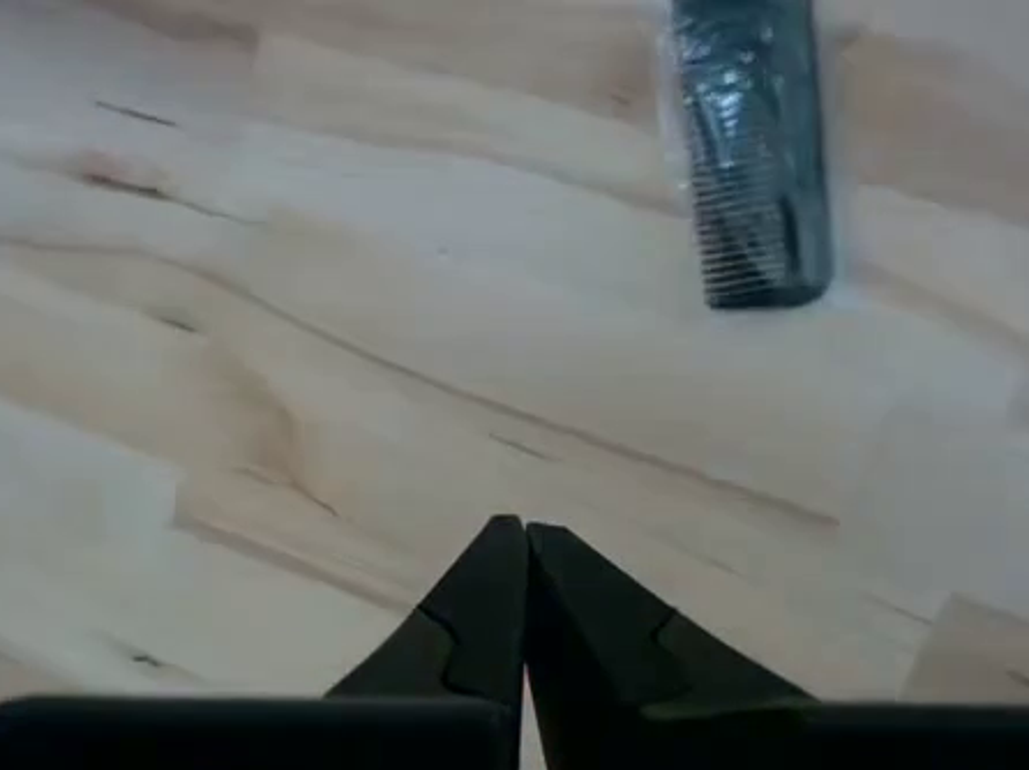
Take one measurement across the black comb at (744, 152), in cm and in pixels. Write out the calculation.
Actual size ~ 2.9 cm
Edges: (691, 157), (822, 145)
Size in pixels = sqrt((822 - 691)**2 + (157 - 145)**2) = 132 px
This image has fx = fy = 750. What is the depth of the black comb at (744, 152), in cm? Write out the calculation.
Distance = focal length * actual size / size in pixels = 750 * 2.9 / 132 = 16.5 cm
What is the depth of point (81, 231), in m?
0.228
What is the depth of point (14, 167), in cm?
23.0
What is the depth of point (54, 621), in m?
0.263
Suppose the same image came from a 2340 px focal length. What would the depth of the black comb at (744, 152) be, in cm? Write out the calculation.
Distance = focal length * actual size / size in pixels = 2340 * 2.9 / 132 = 51.4 cm
